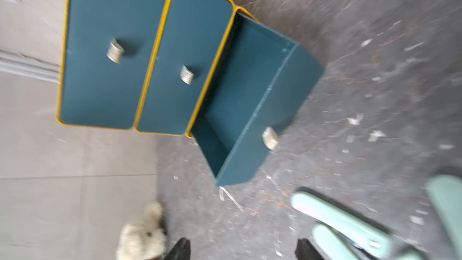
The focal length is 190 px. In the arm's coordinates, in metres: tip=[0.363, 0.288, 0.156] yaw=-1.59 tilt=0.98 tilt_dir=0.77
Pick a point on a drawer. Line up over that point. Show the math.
Drawer: pixel (201, 12)
Spot straight below the gripper: (347, 210)
Error right in the image ≈ -0.097 m
Error up in the image ≈ 0.201 m
Image right, in the arm's axes = (cos(yaw), sin(yaw)) = (cos(-1.59), sin(-1.59)) = (-0.019, -1.000)
Image up, in the arm's axes = (-sin(yaw), cos(yaw)) = (1.000, -0.019)
Move = error right × image right + error up × image up = -0.097 × (-0.019, -1.000) + 0.201 × (1.000, -0.019) = (0.203, 0.093) m
Goal = tip + move = (0.363, 0.288) + (0.203, 0.093) = (0.566, 0.381) m
Distance to move = √(0.203² + 0.093²) = 0.223 m
Lined up to begin with (within 0.02 m)? 0.223 ≥ 0.02, so no
